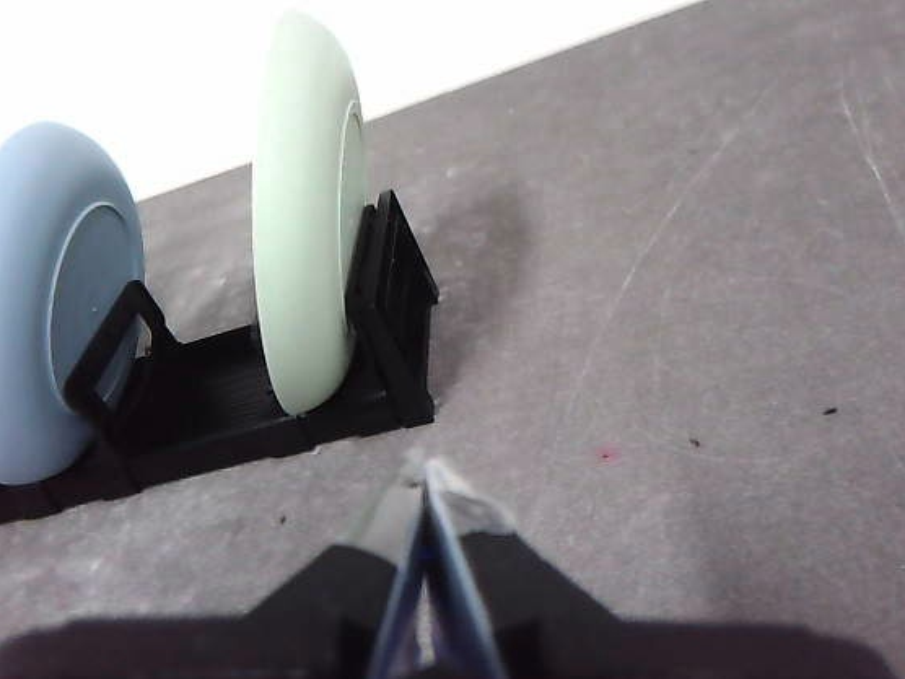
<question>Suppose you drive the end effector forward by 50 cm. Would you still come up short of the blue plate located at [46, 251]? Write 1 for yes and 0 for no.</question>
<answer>0</answer>
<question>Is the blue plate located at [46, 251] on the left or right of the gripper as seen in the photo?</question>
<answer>For the blue plate located at [46, 251], it's left.</answer>
